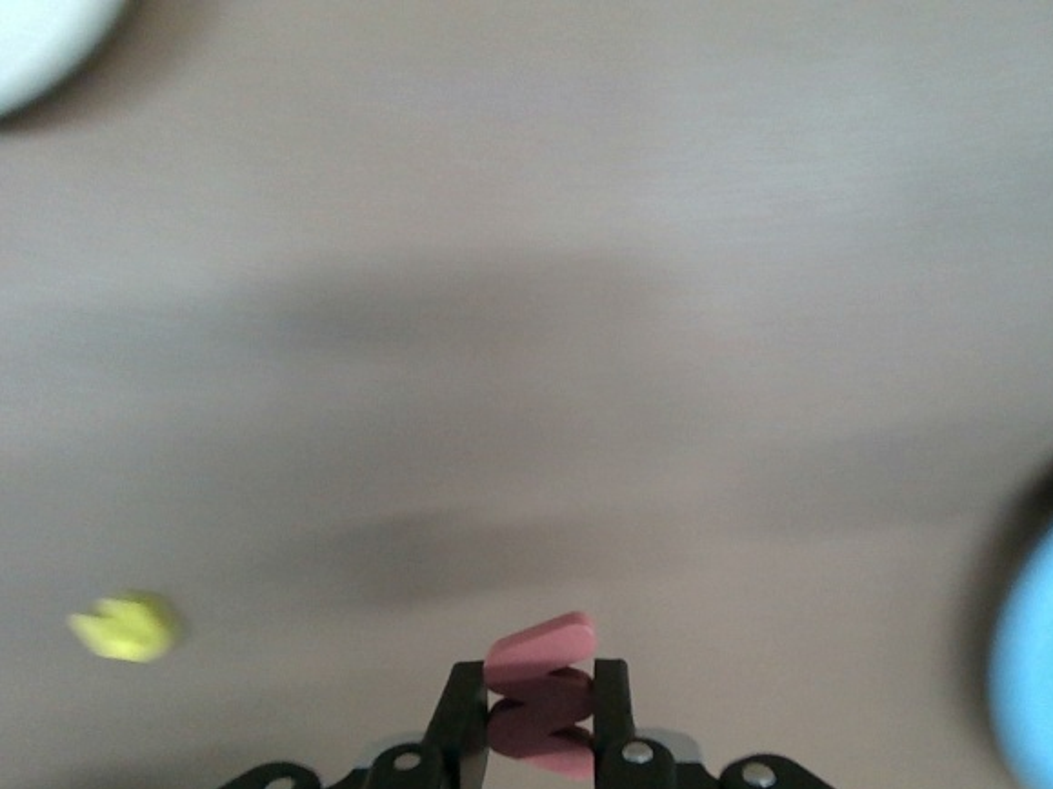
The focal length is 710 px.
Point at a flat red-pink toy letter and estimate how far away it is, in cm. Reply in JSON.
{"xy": [541, 677], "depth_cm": 14.6}
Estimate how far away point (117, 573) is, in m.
0.28
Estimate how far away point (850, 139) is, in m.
0.23
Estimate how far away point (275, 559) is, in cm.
27.7
